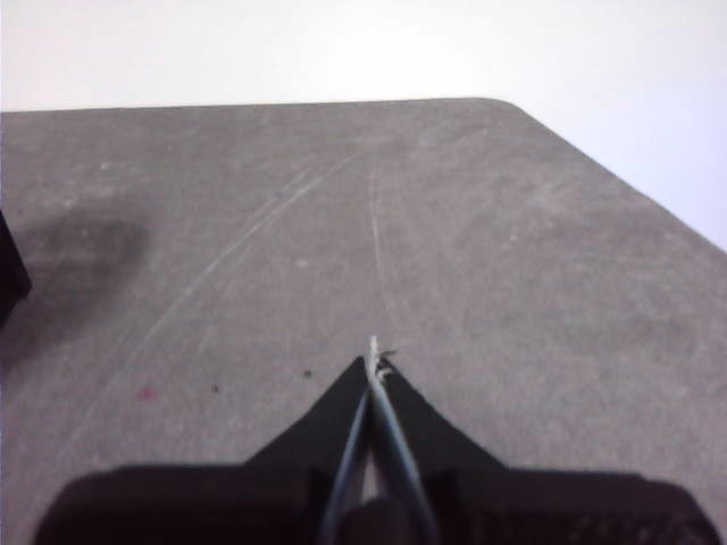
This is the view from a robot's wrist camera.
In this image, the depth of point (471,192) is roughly 0.52 m.
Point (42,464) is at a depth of 0.25 m.
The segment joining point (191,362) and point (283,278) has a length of 0.10 m.
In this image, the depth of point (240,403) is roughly 0.29 m.
